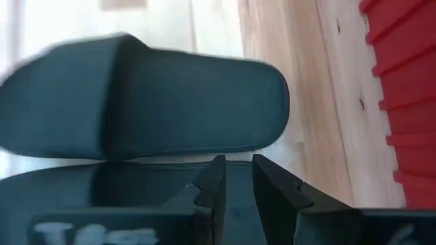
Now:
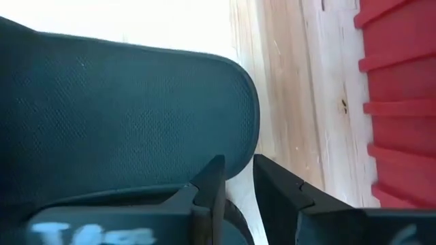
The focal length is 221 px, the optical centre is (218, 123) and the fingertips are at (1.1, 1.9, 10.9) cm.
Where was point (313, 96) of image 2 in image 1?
[334, 95]
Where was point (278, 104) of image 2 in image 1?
[304, 100]
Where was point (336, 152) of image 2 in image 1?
[357, 141]
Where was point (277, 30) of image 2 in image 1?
[303, 47]
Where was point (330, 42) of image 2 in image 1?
[346, 55]
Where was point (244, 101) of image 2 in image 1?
[278, 97]
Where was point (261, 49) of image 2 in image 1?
[291, 61]
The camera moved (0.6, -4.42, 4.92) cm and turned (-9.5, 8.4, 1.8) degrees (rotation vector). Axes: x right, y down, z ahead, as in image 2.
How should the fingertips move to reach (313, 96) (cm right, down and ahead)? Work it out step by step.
In image 1: (334, 95)
Lens distortion: small
Corrected for the turn = (334, 95) rotated by (9.5, -8.4, -1.8) degrees = (297, 57)
Shift in y = 57 - 96 = -39 px
Pixels from centre = 57 - 123 = -66 px
Depth = (focal length * move down - pixels from centre * move ahead) / shift = (221 * (-4.42) - (-66) * 4.92) / (-39) = (-976.82 - (-324.72)) / (-39) = -652.1 / (-39) = 16.7 cm
Right of the camera = (x - centre x) * depth / focal length = (313 - 218) * 16.7 / 221 = 7.2 cm
Down from the camera = (y - centre y) * depth / focal length = (96 - 123) * 16.7 / 221 = -2.0 cm
Offset = (right, down, depth) - fingertips = (7.2, -2.0, 16.7) - (1.1, 1.9, 10.9) = (6.1, -3.9, 5.8) cm
Between the fingers? no
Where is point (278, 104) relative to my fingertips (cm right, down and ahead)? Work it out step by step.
In image 1: (304, 100)
Lens distortion: small
Corrected for the turn = (304, 100) rotated by (9.5, -8.4, -1.8) degrees = (269, 62)
Shift in y = 62 - 104 = -42 px
Pixels from centre = 62 - 123 = -61 px
Depth = (focal length * move down - pixels from centre * move ahead) / shift = (221 * (-4.42) - (-61) * 4.92) / (-42) = (-976.82 - (-300.12)) / (-42) = -676.7 / (-42) = 16.1 cm
Right of the camera = (x - centre x) * depth / focal length = (278 - 218) * 16.1 / 221 = 4.4 cm
Down from the camera = (y - centre y) * depth / focal length = (104 - 123) * 16.1 / 221 = -1.4 cm
Offset = (right, down, depth) - fingertips = (4.4, -1.4, 16.1) - (1.1, 1.9, 10.9) = (3.3, -3.3, 5.2) cm
Between the fingers? no
